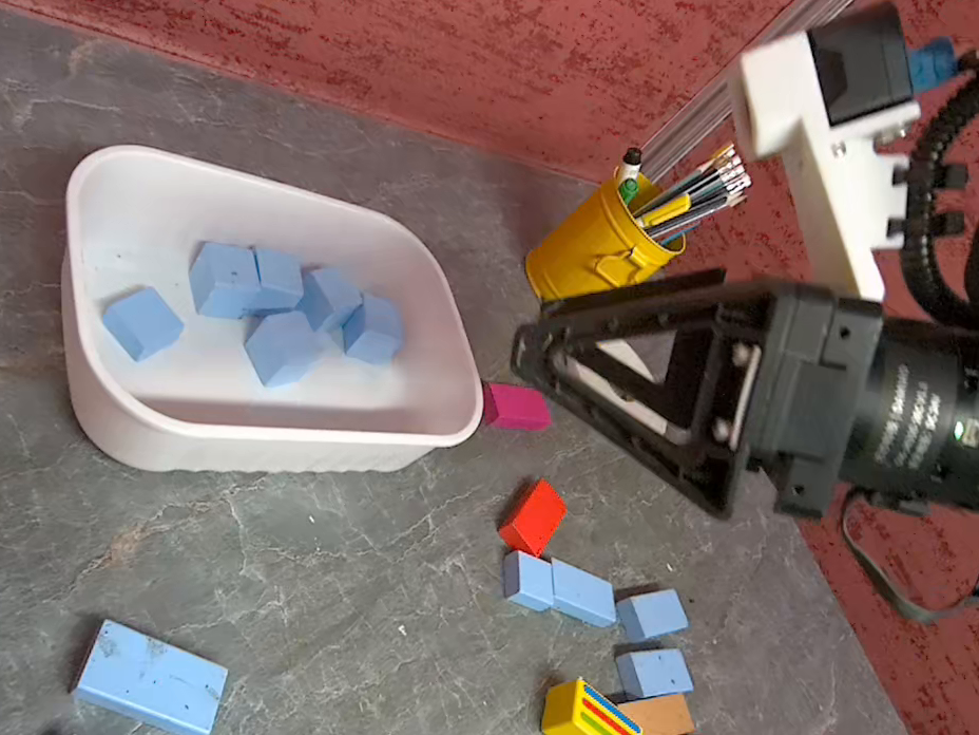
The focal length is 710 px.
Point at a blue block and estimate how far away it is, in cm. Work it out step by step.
Position in the image: (165, 686)
Edges: (89, 656), (217, 708)
Size in pixels = √((217 - 89)² + (708 - 656)²) = 138 px
Actual size ≈ 5.9 cm
Depth = focal length · actual size / size in pixels = 710 · 5.9 / 138 = 30.4 cm
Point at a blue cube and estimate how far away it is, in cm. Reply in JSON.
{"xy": [228, 268], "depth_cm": 42.2}
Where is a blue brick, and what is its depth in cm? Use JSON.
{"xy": [144, 321], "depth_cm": 38.7}
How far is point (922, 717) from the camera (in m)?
0.733
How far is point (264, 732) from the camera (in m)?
0.341
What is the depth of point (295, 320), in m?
0.433
